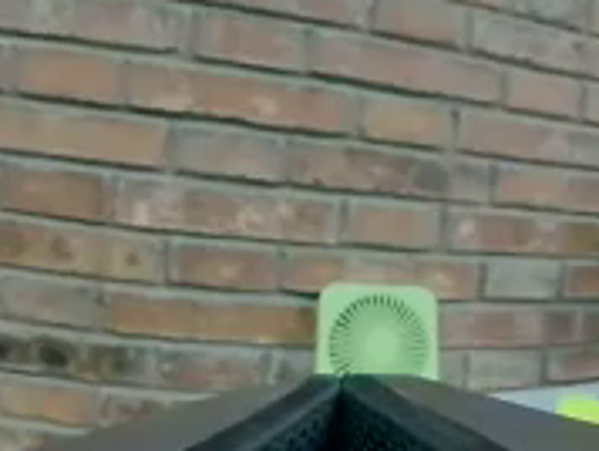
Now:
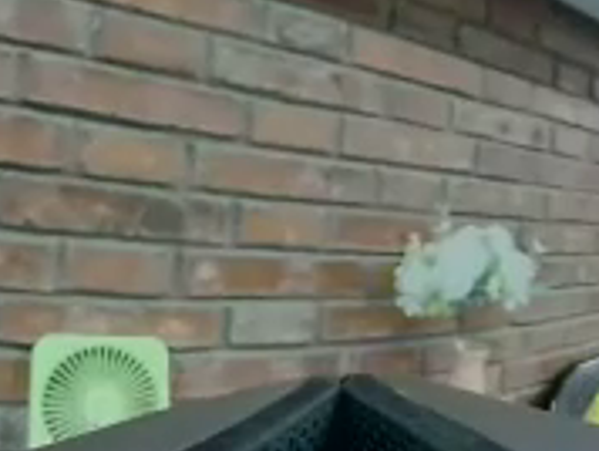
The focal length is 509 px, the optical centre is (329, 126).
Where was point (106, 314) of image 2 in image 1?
[380, 266]
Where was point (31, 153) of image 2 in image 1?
[319, 119]
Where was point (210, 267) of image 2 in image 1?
[470, 225]
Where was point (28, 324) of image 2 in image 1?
[313, 275]
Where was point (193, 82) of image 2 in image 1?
[456, 53]
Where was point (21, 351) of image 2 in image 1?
[307, 299]
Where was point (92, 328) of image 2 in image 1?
[369, 278]
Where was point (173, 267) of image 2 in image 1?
[439, 224]
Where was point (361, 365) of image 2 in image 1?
[591, 324]
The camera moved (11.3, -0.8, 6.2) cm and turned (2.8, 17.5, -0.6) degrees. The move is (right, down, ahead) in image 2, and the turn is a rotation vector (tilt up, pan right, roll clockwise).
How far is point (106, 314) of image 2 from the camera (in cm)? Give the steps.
In image 1: (380, 266)
Lens distortion: too large to triangulate
Estimated depth ≈ 47.4 cm
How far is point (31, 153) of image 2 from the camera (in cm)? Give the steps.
In image 1: (319, 119)
Lens distortion: too large to triangulate
Estimated depth ≈ 44.6 cm
